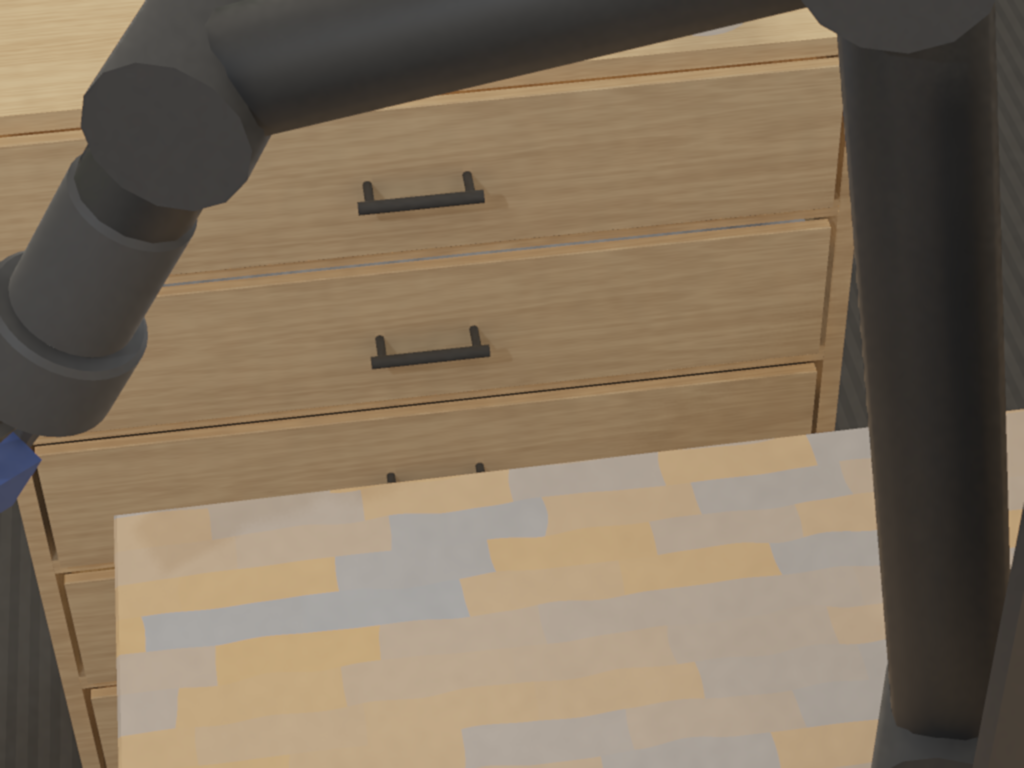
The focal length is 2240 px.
1. What depth would a depth sensor at the camera report for the spot at pixel 774,231 (millimeters)? Roughly is fine.
1888
2. What depth would a depth sensor at the camera report for the spot at pixel 268,210 (millimeters)? Roughly is fine.
1798
3. What depth would a depth sensor at the camera report for the spot at pixel 887,713 (millimeters)? Roughly is fine.
1067
4. What depth would a depth sensor at the camera report for the spot at pixel 169,40 (millimeters)? Roughly is fine.
900
